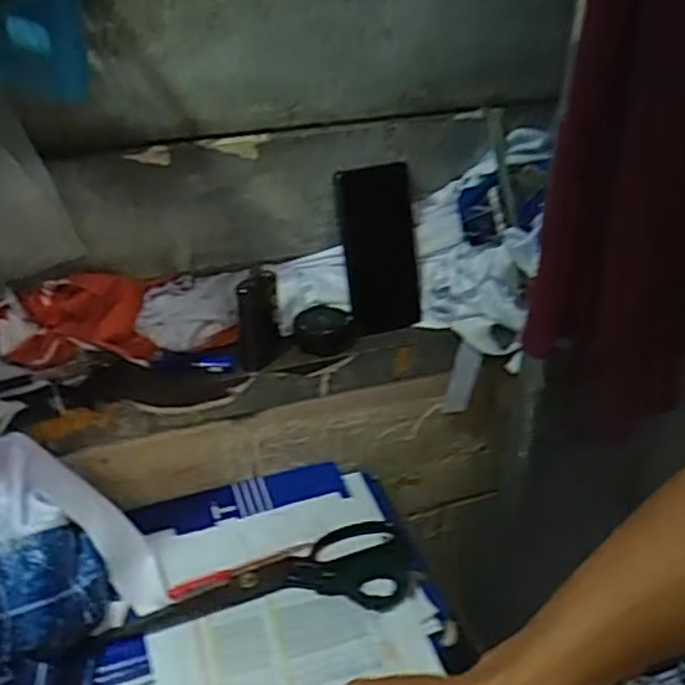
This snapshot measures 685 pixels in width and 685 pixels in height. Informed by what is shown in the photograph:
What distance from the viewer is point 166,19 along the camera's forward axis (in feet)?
1.896

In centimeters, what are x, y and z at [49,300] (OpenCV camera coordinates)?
(-26.6, -3.8, 66.5)

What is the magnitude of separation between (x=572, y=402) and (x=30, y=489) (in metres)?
0.505

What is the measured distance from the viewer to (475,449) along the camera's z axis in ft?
2.892

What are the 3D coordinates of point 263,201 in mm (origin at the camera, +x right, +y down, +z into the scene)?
(-75, -135, 701)

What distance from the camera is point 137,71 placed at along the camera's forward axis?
1.987 feet

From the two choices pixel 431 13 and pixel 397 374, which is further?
pixel 397 374

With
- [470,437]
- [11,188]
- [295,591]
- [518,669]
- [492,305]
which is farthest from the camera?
[470,437]

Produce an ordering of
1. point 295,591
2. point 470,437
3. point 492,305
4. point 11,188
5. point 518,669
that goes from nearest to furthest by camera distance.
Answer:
point 518,669 < point 11,188 < point 295,591 < point 492,305 < point 470,437

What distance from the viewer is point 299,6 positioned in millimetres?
612

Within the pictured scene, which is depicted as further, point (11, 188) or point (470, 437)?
point (470, 437)

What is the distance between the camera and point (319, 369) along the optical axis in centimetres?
72.8

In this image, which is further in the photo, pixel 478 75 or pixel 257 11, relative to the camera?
pixel 478 75

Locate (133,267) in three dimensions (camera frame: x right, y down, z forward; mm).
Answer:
(-201, -72, 706)

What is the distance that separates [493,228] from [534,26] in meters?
0.192

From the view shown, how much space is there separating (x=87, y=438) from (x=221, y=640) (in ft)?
0.716

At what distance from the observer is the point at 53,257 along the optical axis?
2.135 feet

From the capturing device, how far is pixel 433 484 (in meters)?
0.886

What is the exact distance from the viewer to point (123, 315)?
0.682 m

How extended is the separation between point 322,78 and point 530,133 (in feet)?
0.750

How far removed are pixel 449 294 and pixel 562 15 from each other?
11.21 inches

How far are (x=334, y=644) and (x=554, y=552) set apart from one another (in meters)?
0.509

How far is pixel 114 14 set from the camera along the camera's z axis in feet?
1.860
